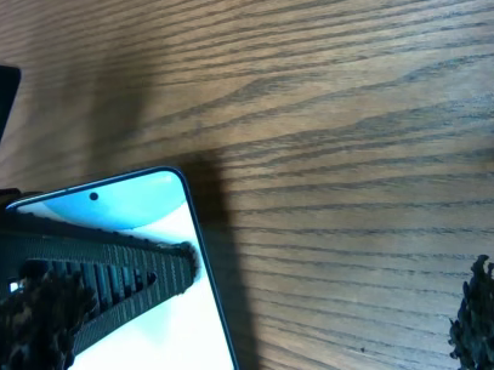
Looking through the camera, the phone near (136, 204) is about 6.6 inches away.
The lateral correction needed for the phone near (136, 204) is to the left.
